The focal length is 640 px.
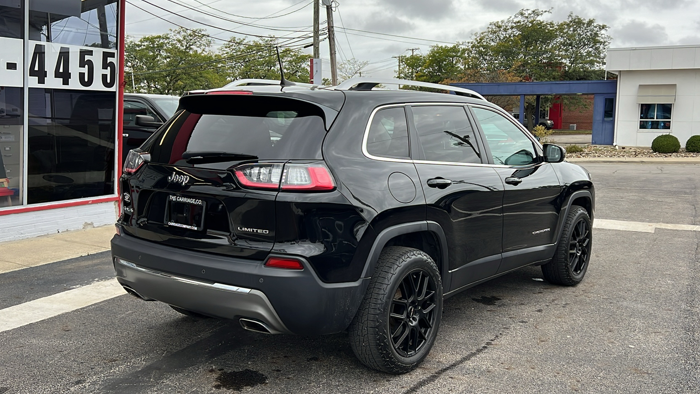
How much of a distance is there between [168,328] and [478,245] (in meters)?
2.34

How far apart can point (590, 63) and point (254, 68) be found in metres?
32.2

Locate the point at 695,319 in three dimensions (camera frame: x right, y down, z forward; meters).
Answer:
(2.71, 0.96, 4.97)

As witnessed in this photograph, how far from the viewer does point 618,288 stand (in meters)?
5.91

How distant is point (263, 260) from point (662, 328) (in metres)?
3.19

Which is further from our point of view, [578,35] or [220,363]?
[578,35]

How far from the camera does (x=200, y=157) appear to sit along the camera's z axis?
370 cm

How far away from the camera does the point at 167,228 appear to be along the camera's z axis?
12.2 ft

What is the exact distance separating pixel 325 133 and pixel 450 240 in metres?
1.19

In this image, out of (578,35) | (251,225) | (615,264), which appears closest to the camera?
(251,225)

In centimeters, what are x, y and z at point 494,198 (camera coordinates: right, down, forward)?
(105, 1, 464)

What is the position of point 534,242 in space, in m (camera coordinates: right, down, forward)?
(1.53, 0.38, 5.27)

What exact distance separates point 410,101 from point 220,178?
55.9 inches

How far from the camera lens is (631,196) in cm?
1330

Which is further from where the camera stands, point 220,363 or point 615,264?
point 615,264

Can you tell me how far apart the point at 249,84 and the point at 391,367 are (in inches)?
83.3

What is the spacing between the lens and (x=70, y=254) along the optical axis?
731cm

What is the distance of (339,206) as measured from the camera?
343cm

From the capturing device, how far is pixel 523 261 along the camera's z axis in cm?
517

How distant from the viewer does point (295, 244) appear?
3338mm

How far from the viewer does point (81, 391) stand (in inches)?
142

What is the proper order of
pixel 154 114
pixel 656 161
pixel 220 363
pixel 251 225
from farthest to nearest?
pixel 656 161, pixel 154 114, pixel 220 363, pixel 251 225

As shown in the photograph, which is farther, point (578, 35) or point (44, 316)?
point (578, 35)
